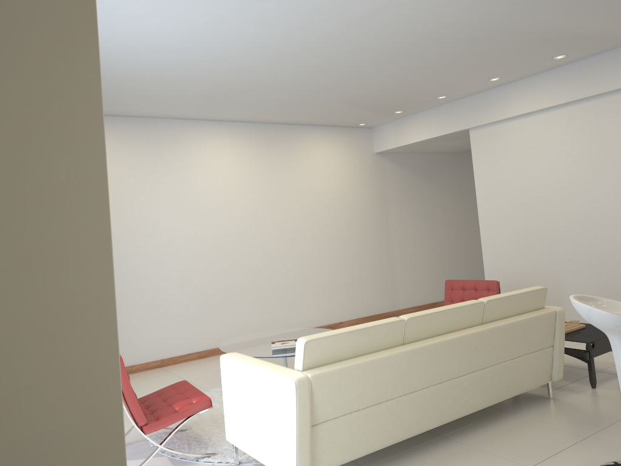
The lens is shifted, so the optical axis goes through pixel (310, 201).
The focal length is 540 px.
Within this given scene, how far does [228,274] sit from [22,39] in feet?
21.7

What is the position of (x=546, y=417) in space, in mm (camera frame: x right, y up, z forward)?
(1746, -1599, 3968)

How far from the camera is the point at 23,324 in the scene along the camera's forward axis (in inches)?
34.0

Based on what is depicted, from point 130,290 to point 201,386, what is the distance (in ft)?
5.50

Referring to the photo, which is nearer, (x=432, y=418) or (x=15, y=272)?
(x=15, y=272)

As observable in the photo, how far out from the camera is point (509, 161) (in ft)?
23.0

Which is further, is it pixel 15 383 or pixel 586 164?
pixel 586 164

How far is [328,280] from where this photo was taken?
27.2 feet

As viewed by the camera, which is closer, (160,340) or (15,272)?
(15,272)

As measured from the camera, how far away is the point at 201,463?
12.1 feet

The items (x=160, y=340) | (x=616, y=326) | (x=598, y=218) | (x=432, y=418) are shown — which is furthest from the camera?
(x=160, y=340)

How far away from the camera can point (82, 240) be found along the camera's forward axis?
926 mm

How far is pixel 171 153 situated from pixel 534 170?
15.3ft

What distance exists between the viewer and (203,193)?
23.9 feet

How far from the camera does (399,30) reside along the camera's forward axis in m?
4.66

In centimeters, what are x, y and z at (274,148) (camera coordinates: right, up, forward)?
(-54, 78, 798)

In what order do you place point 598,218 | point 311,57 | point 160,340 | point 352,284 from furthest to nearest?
point 352,284, point 160,340, point 598,218, point 311,57

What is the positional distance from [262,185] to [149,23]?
395 cm

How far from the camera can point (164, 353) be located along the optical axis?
678 cm

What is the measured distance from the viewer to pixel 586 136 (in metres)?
6.16

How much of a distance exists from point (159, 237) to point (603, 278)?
533 cm

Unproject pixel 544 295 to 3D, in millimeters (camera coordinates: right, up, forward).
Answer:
(1877, -752, 4298)

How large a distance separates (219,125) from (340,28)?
3.41 meters
